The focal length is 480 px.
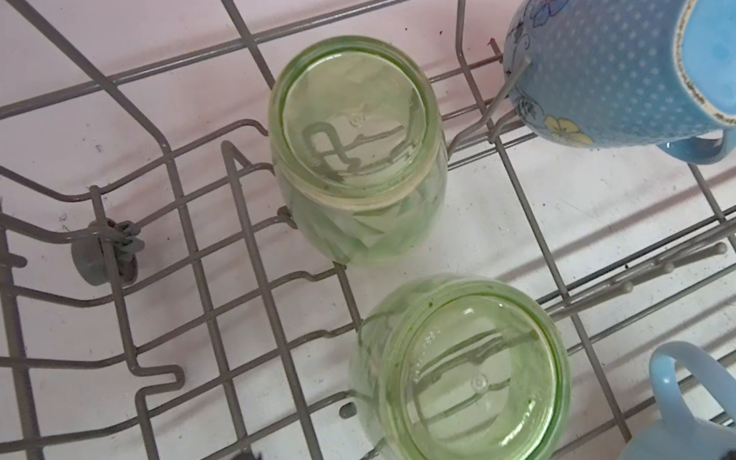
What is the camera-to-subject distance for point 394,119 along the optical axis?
18.9cm

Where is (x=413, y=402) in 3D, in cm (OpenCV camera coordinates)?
(1.6, 5.0, 15.4)

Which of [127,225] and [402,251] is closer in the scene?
[402,251]

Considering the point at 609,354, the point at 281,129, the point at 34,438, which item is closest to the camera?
the point at 281,129

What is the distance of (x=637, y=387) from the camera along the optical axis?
10.14 inches

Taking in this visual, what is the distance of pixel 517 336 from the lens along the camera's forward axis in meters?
0.16

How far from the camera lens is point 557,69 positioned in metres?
0.19

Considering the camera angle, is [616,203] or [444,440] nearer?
[444,440]

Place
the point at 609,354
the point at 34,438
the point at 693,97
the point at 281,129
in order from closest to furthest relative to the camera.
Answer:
the point at 693,97 → the point at 281,129 → the point at 34,438 → the point at 609,354

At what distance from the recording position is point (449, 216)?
1.001ft

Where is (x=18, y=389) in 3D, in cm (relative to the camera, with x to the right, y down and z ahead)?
(-12.7, 5.6, 22.7)

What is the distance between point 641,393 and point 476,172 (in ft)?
0.54

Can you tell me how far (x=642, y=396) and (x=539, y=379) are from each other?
0.15 meters

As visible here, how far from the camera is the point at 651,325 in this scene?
0.27 m

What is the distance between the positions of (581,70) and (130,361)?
0.797ft

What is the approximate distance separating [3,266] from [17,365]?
3.9 centimetres

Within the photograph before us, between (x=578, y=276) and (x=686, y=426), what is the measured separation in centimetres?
10.7

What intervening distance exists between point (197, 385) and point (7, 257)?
0.11 m

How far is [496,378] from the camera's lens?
6.13 inches

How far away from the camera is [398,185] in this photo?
18.3 centimetres

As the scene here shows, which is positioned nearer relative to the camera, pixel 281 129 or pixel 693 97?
pixel 693 97

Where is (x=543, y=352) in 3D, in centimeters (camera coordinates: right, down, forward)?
(6.0, 3.9, 15.5)

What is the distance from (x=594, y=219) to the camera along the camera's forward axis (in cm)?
29.0
